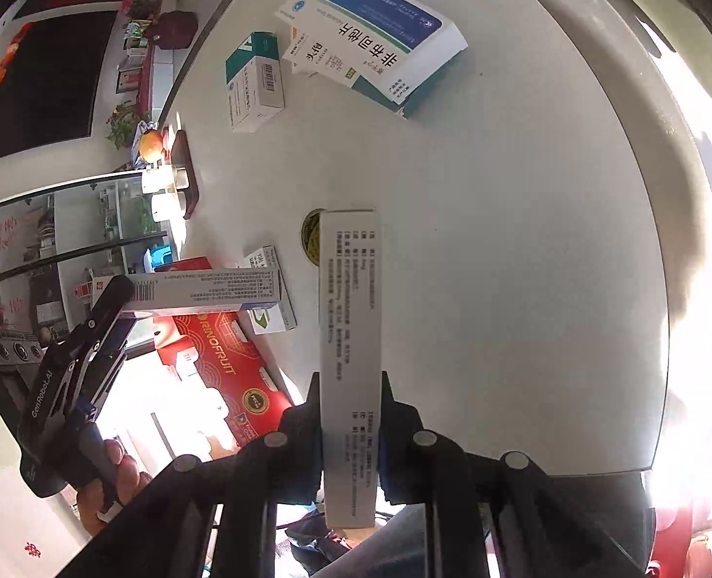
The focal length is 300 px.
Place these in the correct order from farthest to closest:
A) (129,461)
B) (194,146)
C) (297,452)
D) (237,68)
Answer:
(194,146), (237,68), (129,461), (297,452)

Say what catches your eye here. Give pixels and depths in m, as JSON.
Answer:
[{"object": "red carton", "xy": [233, 363], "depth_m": 0.352}, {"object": "long white box", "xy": [347, 339], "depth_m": 0.077}, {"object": "tape roll", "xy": [311, 237], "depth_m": 0.259}]

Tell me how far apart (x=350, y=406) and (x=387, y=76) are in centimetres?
17.5

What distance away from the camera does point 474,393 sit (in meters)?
0.195

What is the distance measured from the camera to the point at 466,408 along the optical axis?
0.662 feet

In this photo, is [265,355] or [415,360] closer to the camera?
[415,360]

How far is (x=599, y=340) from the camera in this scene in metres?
0.132

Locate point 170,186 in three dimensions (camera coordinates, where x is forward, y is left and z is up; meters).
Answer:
(0.422, 0.316, 0.180)

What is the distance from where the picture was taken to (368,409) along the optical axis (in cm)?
7.7

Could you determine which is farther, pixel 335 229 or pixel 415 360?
pixel 415 360

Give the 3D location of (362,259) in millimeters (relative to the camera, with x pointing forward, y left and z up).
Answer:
(76, -2, 8)

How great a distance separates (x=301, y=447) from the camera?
6.9cm

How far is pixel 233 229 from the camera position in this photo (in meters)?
0.340

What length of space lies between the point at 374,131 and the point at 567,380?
0.212 meters

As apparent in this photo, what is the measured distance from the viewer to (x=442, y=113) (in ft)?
0.525

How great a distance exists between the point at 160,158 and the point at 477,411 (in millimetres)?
632

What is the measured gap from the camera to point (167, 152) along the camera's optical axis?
1.423 feet

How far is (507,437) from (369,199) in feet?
0.673
